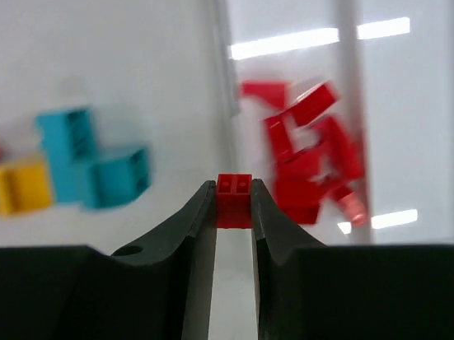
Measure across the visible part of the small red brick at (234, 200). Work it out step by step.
Physical size ≈ 2.5 cm
Edge pixels: (234, 174), (234, 228)
Apparent size = 228 - 174 = 54 px
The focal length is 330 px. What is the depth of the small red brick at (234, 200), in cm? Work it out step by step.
Distance from the camera = focal length * physical size / apparent size = 330 * 2.5 / 54 = 15.3 cm
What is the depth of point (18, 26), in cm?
24.1
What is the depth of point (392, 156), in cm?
23.8
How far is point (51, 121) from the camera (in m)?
0.206
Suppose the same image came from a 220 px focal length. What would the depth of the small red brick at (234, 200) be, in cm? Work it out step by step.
Distance from the camera = focal length * physical size / apparent size = 220 * 2.5 / 54 = 10.2 cm
